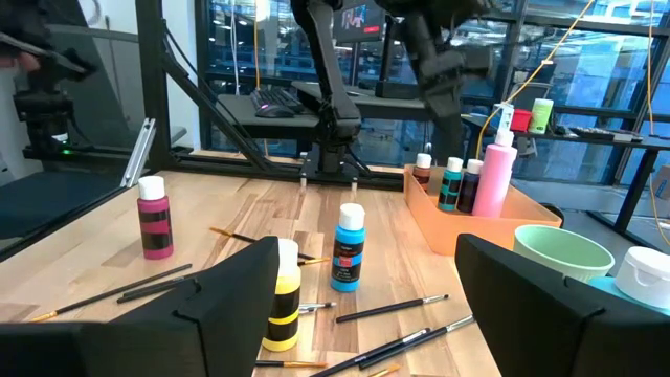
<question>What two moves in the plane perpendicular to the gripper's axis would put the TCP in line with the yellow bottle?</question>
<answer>65 millimeters left and 174 millimeters down</answer>
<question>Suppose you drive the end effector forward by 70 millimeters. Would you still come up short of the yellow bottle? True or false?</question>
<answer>true</answer>
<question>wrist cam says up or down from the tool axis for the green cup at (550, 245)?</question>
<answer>down</answer>
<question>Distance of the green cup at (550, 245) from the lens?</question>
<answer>around 351 millimeters</answer>
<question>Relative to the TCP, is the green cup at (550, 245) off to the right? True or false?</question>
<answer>true</answer>
